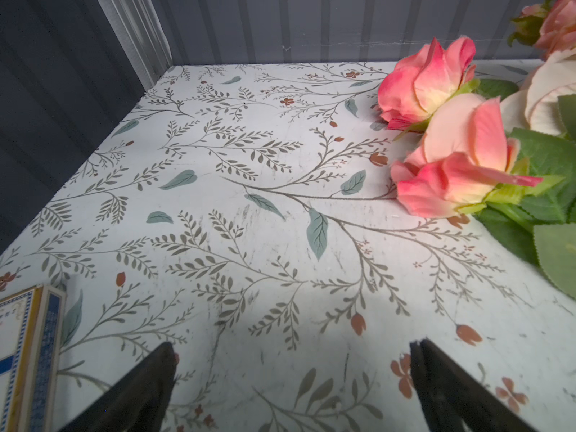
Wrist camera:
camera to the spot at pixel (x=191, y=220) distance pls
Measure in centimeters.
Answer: Approximately 18.8 cm.
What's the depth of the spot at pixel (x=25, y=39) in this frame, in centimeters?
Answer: Approximately 24.6 cm.
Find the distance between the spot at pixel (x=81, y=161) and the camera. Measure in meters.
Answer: Approximately 0.302 m.
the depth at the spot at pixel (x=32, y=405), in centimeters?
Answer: Approximately 11.7 cm.
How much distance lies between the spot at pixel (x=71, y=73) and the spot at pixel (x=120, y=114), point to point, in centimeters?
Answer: Approximately 6.9 cm.
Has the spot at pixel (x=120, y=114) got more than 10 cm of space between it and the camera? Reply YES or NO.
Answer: YES.
